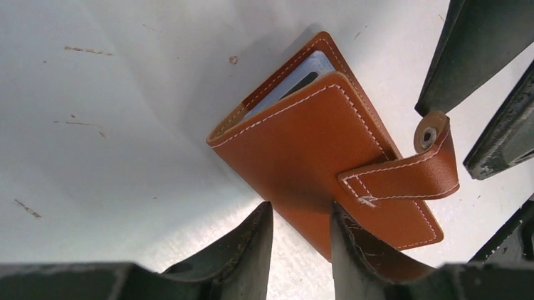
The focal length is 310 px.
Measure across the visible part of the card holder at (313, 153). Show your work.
Real size ~ 11.7 cm
Opposite edges: (271, 76), (440, 240)
Size in the image = sqrt((440 - 271)**2 + (240 - 76)**2) = 235 px
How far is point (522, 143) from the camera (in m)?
0.106
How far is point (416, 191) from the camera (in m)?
0.123
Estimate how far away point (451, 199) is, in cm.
24.9
